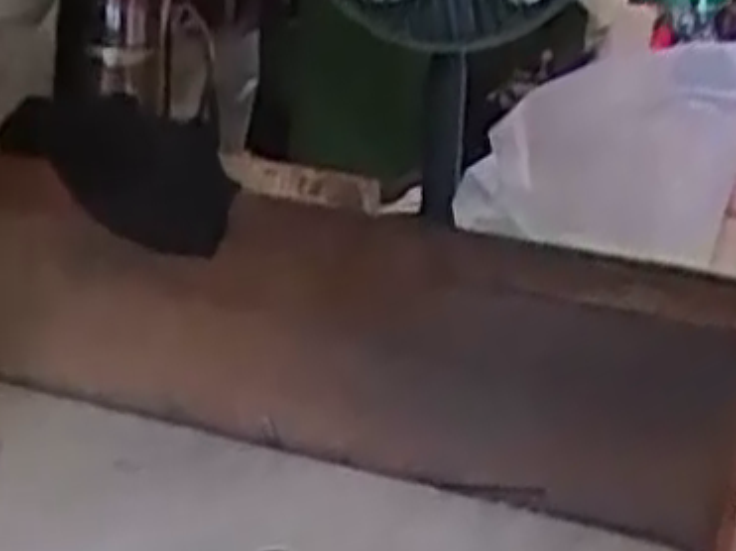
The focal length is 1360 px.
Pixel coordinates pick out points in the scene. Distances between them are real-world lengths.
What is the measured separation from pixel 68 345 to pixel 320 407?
137mm

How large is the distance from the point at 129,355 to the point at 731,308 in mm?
278

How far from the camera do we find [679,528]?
0.60 m

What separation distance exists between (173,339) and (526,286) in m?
0.17

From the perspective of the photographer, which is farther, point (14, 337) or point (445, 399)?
point (14, 337)

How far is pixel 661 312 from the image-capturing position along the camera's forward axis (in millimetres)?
609

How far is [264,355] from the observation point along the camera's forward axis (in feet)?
2.07

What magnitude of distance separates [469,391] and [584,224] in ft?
0.30

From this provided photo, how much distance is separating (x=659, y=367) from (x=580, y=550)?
0.287ft

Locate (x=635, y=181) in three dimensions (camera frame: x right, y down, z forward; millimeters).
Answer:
(121, -43, 629)

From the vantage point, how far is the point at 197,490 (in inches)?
22.81

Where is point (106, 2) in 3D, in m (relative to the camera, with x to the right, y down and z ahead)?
(-0.154, -0.161, 0.795)

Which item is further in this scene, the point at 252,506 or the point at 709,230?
the point at 709,230

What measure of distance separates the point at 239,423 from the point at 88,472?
9.2 cm

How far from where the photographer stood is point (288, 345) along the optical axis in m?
0.63

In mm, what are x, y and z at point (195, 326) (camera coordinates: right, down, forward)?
(-81, 24, 635)

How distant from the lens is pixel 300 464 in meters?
0.64

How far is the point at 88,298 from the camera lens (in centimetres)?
66.0

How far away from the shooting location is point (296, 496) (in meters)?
0.59

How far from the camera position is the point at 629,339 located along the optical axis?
2.003ft

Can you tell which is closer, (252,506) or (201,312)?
(252,506)
